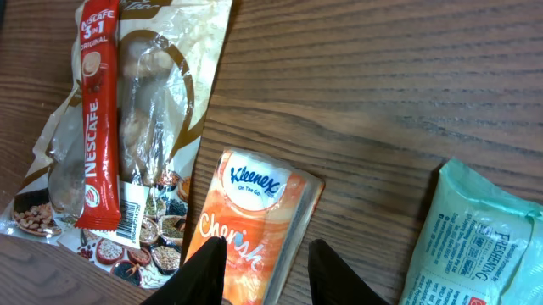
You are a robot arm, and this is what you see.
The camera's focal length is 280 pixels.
So is the teal packet at (x=476, y=267) left of the fingers, or right of them? Tell me briefly.
Answer: Right, that's it.
image from the wrist: is it up or down to get on the teal packet at (x=476, y=267)
Tell me briefly.
Answer: Looks like down.
Camera-to-teal packet at (x=476, y=267) range (mm)? Roughly is fine. Tell me briefly.
Answer: 101 millimetres.
